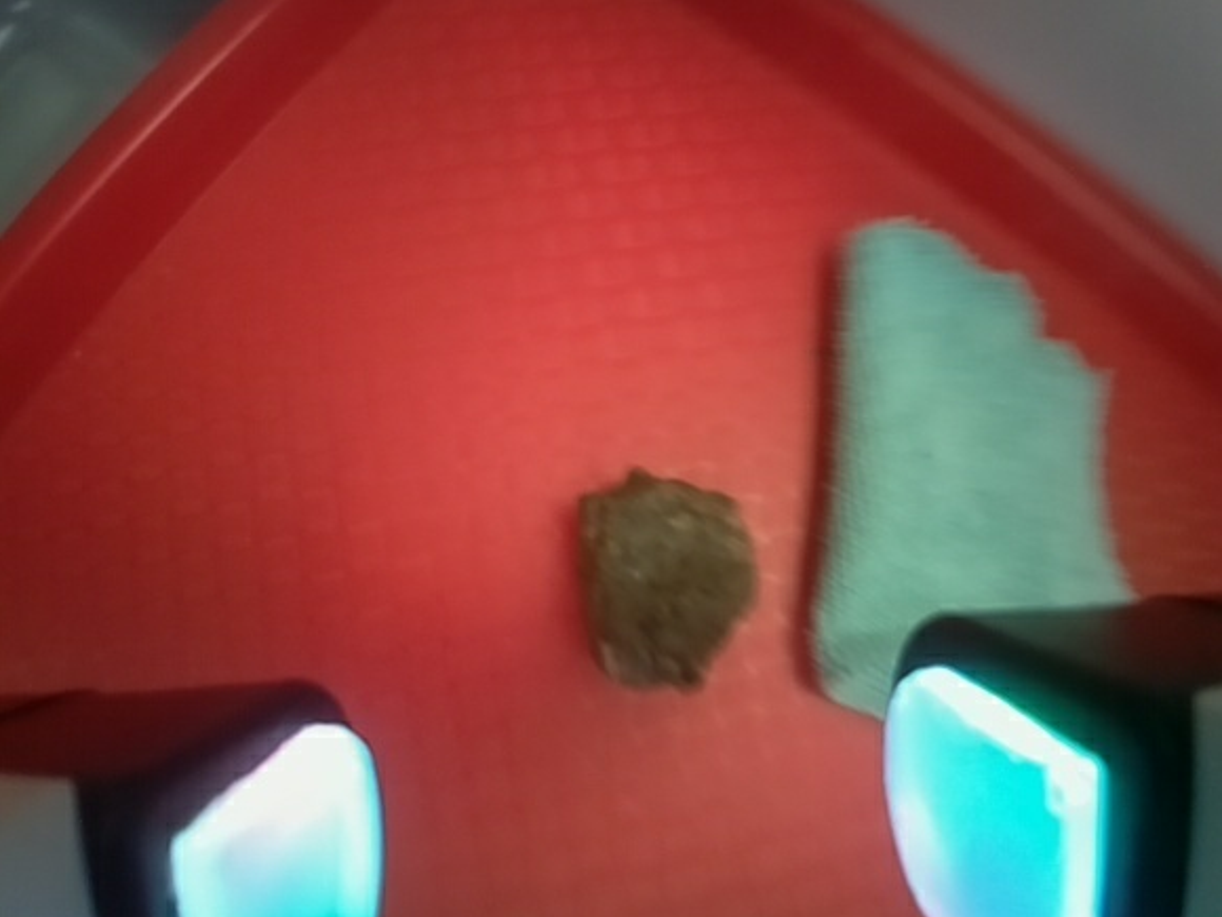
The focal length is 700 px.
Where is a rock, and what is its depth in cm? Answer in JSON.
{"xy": [666, 578], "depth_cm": 12.2}
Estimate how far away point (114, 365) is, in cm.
12.2
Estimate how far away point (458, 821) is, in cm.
11.9
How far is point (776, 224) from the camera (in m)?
0.143
